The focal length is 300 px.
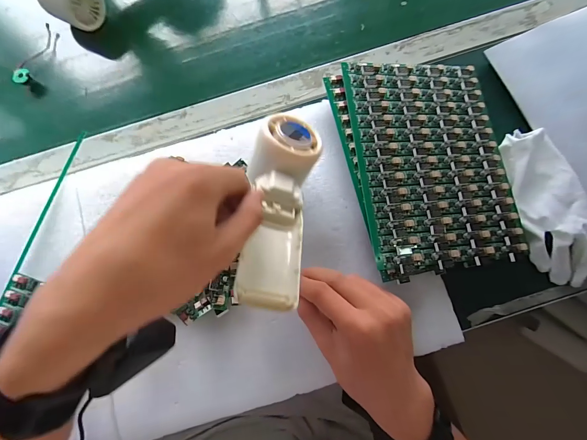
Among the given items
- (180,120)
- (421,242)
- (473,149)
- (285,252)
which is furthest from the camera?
(180,120)

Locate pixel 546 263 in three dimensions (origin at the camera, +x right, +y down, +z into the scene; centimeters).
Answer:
(25.7, 4.4, 30.5)

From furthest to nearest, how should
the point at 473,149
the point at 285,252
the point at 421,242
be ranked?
the point at 473,149 > the point at 421,242 > the point at 285,252

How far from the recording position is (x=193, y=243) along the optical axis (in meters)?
0.156

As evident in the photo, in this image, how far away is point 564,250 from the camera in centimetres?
29.6

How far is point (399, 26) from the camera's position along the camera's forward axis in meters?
0.379

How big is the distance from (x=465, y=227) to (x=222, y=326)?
0.821 feet

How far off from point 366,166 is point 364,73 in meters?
0.102

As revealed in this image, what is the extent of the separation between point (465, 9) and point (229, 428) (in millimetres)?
623

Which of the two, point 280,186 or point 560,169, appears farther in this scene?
point 560,169

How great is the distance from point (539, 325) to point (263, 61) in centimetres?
53.9

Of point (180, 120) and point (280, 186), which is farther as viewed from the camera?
point (180, 120)

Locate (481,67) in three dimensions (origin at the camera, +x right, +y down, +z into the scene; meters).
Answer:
(0.220, -0.179, 0.353)

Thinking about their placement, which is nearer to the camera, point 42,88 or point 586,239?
point 586,239

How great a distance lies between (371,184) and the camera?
28.9 centimetres

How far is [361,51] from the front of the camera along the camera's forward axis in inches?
14.83

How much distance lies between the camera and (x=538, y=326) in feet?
1.449

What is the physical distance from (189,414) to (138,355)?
0.444 ft

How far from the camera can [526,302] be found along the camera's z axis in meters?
0.308

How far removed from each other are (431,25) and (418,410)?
0.428 metres

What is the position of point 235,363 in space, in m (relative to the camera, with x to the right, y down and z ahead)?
(-0.055, 0.136, 0.284)

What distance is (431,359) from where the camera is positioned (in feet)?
1.239

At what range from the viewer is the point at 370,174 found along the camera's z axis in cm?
29.1
